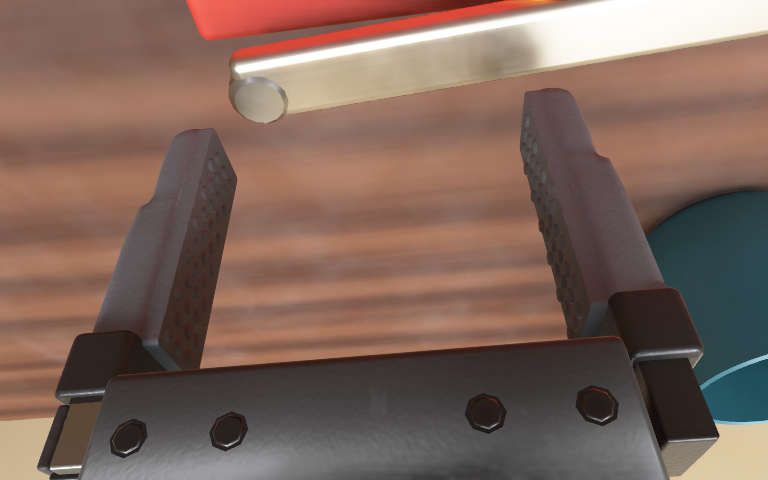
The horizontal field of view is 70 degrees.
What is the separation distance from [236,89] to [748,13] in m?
0.117

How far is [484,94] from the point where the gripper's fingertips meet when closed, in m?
0.121

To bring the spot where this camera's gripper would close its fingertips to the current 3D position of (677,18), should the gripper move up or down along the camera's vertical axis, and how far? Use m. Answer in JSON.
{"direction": "up", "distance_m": 0.025}

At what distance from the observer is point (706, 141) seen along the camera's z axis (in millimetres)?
257

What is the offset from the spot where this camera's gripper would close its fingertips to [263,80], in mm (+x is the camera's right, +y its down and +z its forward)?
(-26, -14, 2)

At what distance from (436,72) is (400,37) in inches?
0.49

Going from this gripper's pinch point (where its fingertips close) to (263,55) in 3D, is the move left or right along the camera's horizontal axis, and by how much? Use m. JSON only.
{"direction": "left", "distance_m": 0.025}

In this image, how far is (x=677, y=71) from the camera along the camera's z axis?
22.7cm

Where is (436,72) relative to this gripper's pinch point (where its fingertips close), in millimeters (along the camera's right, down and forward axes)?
(15, -16, 2)

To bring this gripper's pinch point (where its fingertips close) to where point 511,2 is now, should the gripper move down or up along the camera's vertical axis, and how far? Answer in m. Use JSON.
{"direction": "up", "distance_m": 0.029}

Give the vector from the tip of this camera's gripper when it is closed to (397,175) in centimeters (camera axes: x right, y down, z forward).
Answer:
(1.0, -0.8, 14.0)

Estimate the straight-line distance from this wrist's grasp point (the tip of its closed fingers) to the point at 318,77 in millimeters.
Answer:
19

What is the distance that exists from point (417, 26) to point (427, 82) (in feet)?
0.045

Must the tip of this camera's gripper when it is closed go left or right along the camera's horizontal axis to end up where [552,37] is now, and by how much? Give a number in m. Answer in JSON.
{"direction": "right", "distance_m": 0.041}

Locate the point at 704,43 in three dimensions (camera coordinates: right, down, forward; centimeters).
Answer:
(7.4, -4.5, 12.7)

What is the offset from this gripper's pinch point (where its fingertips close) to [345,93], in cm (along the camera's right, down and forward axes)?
(-0.6, -1.2, 0.6)

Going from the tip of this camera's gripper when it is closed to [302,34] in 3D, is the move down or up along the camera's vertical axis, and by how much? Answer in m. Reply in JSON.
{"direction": "up", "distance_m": 0.055}

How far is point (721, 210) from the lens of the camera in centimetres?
27.5

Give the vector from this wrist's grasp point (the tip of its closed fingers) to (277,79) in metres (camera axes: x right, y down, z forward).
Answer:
(-0.022, -0.014, 0.002)

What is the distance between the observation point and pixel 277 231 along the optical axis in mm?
298
